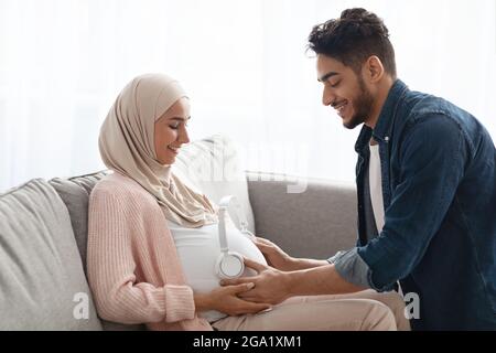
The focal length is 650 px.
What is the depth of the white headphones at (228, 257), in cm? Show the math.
Opposite edges: (220, 199), (234, 278)
Physical size ≈ 18.7 cm
Size in the image = √((234 − 220)² + (278 − 199)²) = 80 px
Depth = focal length × physical size / size in the image = 650 × 18.7 / 80 = 151.9 cm
